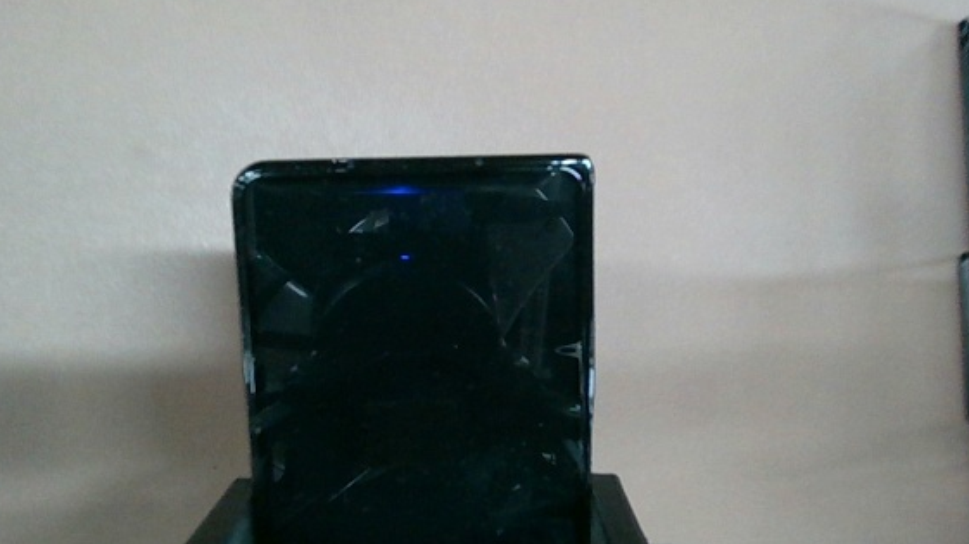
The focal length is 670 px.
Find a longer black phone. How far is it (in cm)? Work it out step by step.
Position in the image: (415, 379)
Edge pixels: (249, 404), (591, 404)
Size in the image = 591 − 249 = 342 px
Physical size ≈ 6.9 cm
Distance = focal length × physical size / size in the image = 670 × 6.9 / 342 = 13.5 cm
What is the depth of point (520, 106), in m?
0.268
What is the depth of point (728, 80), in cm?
30.8
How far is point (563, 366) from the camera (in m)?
0.133
